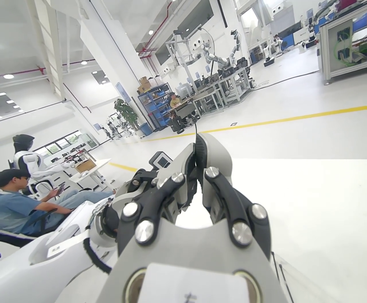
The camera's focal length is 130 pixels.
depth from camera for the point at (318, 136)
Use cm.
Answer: 144.6 cm.
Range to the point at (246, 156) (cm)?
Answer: 170.6 cm.
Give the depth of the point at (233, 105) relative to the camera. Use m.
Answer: 3.872 m.
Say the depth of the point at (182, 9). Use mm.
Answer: 5334 mm.
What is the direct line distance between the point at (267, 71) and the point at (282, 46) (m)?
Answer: 1.494 m.
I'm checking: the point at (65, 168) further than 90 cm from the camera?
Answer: Yep.
